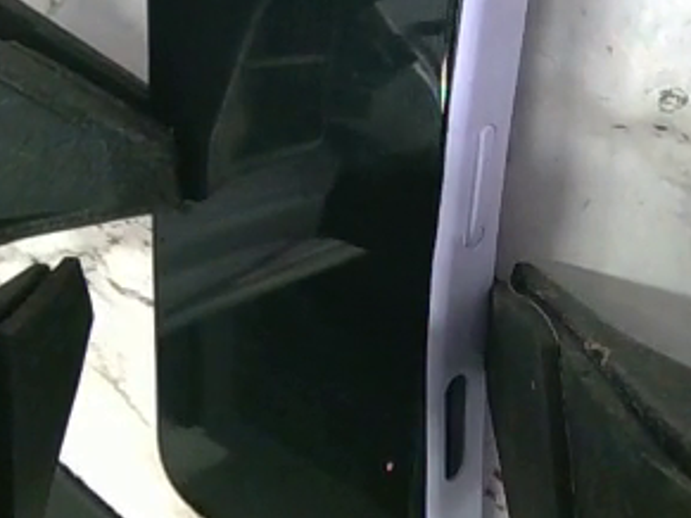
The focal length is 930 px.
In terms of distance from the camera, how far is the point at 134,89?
0.176 m

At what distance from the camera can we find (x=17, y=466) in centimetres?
12.0

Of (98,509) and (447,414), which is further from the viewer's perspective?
(98,509)

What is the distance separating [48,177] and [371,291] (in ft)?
0.201

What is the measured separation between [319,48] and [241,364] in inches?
2.49

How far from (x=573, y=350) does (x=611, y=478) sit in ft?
0.065

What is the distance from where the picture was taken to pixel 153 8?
16.3cm

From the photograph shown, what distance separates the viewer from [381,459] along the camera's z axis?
155 mm

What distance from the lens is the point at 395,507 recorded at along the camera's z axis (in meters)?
0.156

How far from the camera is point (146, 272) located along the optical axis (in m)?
0.228

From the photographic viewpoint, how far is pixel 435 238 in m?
0.132

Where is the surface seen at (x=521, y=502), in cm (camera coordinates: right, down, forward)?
(2.3, 3.2, 12.6)

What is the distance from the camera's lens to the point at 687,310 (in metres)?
0.134

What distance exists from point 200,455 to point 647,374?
4.56 inches

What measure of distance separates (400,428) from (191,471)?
6.5 cm

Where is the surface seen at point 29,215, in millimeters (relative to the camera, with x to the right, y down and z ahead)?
(-56, -8, 164)

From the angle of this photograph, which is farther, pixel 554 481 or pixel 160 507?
pixel 160 507

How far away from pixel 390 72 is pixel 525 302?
37 millimetres

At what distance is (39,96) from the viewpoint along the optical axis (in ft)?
0.503

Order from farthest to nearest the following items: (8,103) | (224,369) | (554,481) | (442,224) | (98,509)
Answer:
(98,509)
(224,369)
(8,103)
(442,224)
(554,481)

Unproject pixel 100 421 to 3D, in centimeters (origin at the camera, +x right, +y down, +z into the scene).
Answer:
(-6.9, 4.6, 26.7)

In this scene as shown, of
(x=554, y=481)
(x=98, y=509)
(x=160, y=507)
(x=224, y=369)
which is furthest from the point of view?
(x=98, y=509)

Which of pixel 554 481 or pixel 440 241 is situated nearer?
pixel 554 481
